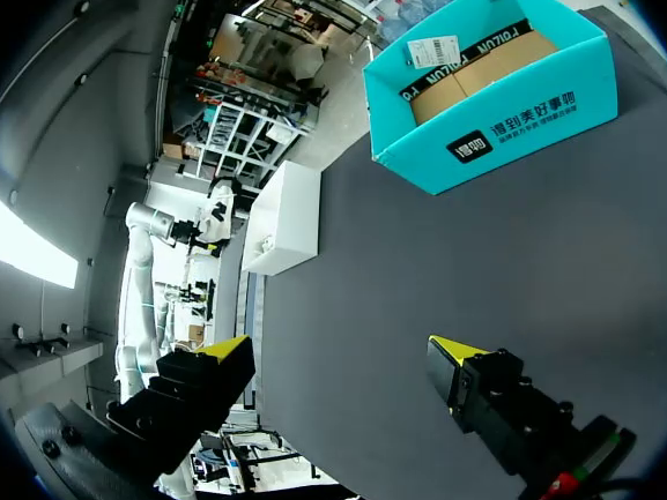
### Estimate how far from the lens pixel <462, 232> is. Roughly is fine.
Approx. 36 cm

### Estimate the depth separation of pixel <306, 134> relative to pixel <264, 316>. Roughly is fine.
Approx. 218 cm

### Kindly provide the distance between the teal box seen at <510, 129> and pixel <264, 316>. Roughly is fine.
Approx. 109 cm

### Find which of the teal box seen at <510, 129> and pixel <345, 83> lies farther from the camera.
Pixel <345, 83>

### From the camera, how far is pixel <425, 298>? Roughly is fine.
Approx. 39 cm

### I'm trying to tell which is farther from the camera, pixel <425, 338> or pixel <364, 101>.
Pixel <364, 101>

